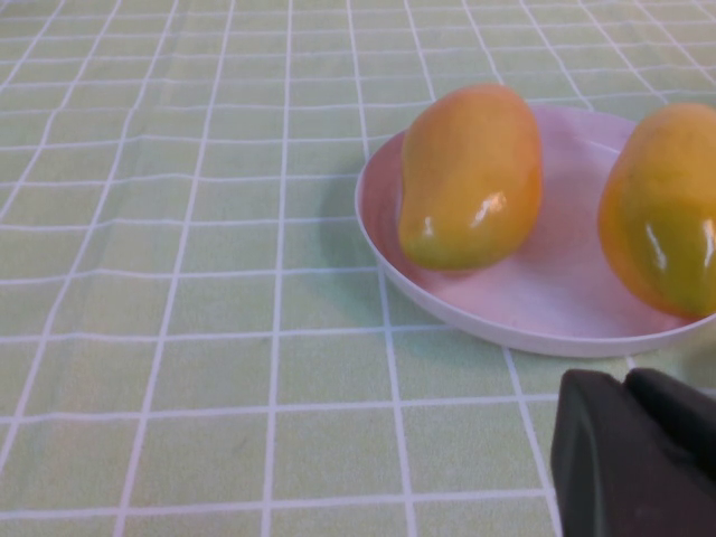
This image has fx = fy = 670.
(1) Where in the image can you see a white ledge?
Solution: This image doesn't seem to have a white ledge in it.
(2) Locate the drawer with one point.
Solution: This photo doesn't show any drawer.
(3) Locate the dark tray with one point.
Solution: I don't see any dark tray in this image.
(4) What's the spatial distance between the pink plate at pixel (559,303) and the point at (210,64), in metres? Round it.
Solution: 0.32 m.
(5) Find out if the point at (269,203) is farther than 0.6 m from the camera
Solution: No.
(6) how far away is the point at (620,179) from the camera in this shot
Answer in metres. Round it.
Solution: 0.29 m.
